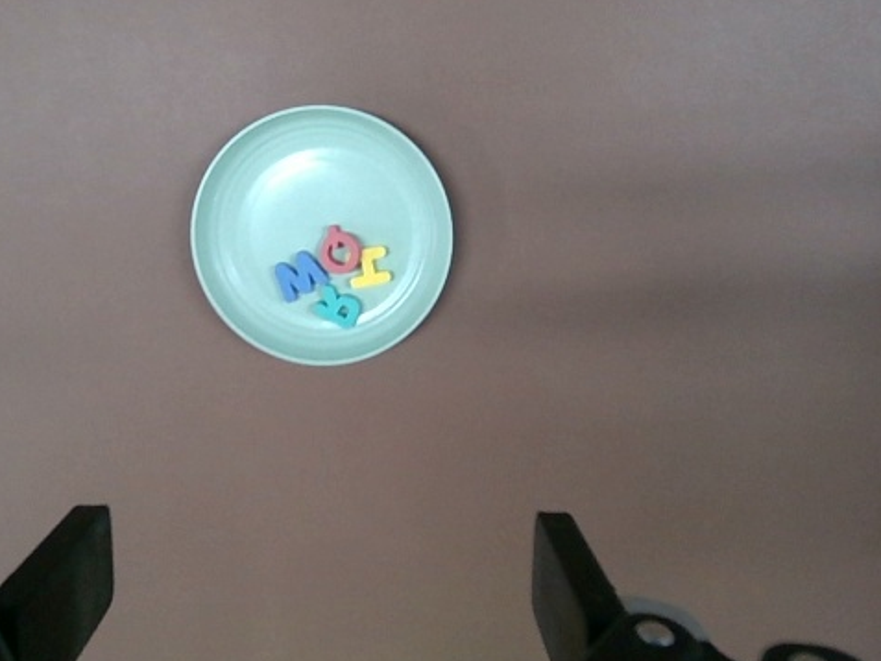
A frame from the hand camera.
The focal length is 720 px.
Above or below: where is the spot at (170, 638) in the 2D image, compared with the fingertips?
In the 2D image, the spot at (170, 638) is below the fingertips.
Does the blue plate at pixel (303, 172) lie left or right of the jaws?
It's left for the blue plate.
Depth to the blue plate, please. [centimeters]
55.3 cm, roughly.
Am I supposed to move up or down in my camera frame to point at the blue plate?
In the picture, up.
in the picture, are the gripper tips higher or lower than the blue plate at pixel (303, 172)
The gripper tips are lower in the picture.
